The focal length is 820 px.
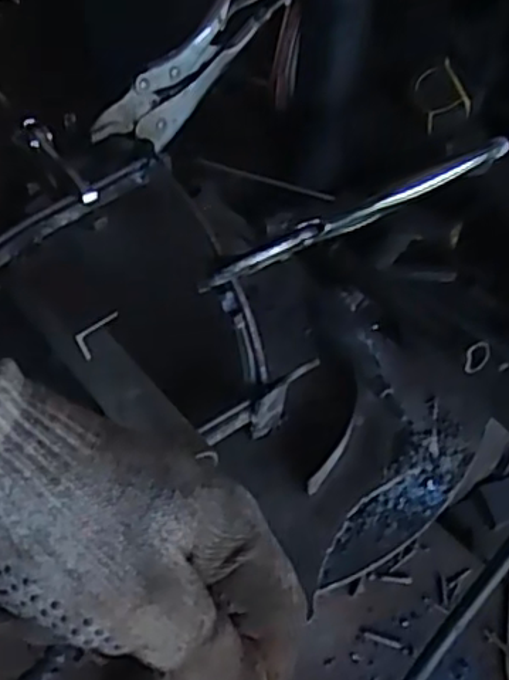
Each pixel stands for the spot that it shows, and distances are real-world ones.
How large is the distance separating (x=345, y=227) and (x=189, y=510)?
0.28 metres

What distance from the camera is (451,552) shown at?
812 mm

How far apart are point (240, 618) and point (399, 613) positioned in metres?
0.54

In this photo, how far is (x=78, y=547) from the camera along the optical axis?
24.2cm

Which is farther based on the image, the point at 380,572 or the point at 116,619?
the point at 380,572

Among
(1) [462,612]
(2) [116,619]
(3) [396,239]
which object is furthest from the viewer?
(3) [396,239]

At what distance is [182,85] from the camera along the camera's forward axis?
537 mm

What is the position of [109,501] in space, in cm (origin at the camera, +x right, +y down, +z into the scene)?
(-4.3, 4.8, 24.9)

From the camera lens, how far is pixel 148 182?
1.641 feet

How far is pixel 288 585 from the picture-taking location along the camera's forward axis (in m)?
0.28

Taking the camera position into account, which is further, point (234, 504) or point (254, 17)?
point (254, 17)

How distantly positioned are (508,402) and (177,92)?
321 millimetres

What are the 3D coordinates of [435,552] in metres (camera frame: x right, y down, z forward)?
(0.182, 0.213, 0.809)

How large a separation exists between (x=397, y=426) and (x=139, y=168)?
229mm

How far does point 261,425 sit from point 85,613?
0.27 meters

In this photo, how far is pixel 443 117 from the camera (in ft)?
2.17

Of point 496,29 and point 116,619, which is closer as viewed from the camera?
point 116,619

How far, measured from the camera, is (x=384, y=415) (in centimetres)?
53.1

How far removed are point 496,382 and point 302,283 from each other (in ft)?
0.54

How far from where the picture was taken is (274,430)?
20.32 inches

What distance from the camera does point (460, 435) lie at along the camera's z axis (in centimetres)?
55.3

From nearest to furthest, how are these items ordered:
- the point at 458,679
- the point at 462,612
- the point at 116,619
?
the point at 116,619 < the point at 462,612 < the point at 458,679

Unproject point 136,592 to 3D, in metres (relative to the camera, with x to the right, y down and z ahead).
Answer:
(-0.034, 0.074, 0.243)
